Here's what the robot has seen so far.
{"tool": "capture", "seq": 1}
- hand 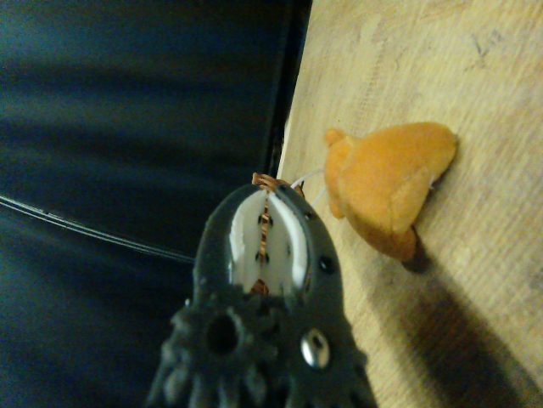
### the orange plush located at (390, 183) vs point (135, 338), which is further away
point (135, 338)

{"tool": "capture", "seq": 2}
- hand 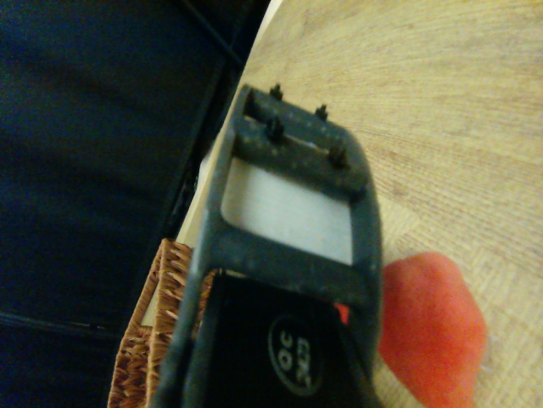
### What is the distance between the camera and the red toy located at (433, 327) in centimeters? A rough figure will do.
10

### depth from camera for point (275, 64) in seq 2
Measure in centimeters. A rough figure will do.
41

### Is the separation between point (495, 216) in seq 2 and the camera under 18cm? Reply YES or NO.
YES

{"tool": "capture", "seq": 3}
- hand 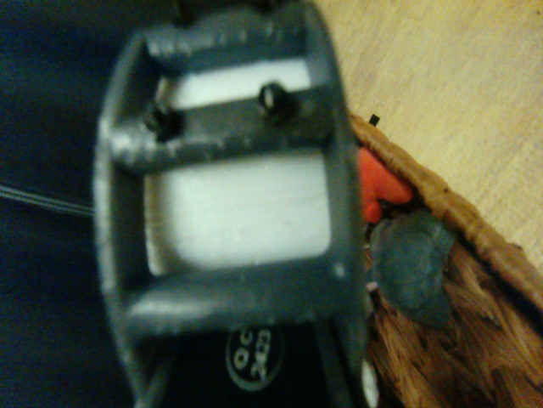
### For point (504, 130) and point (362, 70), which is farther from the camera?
point (362, 70)

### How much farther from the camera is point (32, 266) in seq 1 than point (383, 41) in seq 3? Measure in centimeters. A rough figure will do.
37

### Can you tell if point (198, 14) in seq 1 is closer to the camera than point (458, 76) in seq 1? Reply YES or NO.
NO

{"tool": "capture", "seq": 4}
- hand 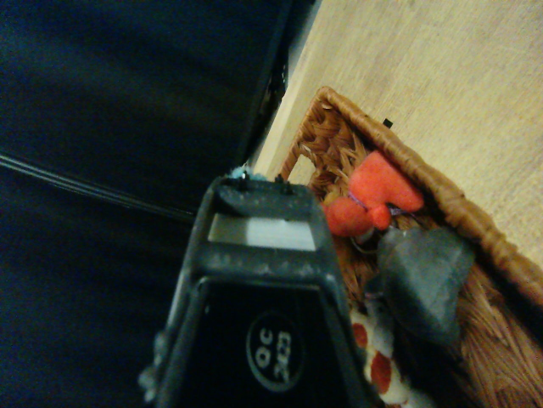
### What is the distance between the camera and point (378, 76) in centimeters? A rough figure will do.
25

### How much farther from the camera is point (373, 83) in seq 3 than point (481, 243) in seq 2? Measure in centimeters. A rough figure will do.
14

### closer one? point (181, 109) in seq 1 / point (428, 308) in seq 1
point (428, 308) in seq 1

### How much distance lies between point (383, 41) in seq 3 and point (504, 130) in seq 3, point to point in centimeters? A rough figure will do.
16

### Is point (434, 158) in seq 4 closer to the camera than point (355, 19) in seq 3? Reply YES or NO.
YES

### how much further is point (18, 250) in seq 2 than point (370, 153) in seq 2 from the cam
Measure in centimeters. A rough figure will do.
34

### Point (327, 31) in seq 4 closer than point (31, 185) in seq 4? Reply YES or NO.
YES

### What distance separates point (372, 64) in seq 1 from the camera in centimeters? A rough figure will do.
17

